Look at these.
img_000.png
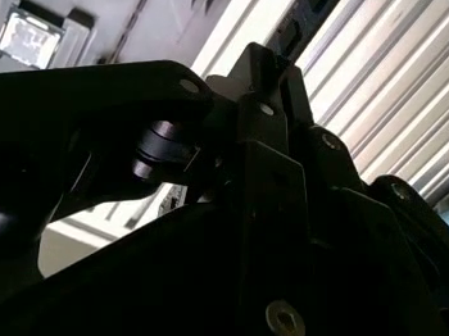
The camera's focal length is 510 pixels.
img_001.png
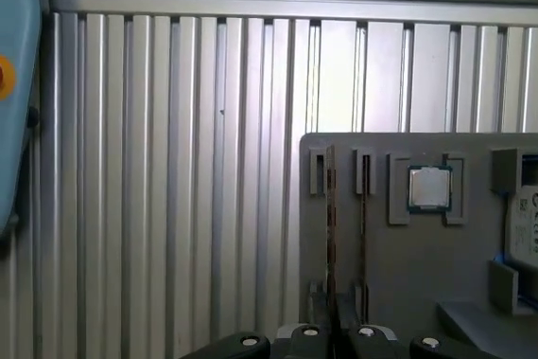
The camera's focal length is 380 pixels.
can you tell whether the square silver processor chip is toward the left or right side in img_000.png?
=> left
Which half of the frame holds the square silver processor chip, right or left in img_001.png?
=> right
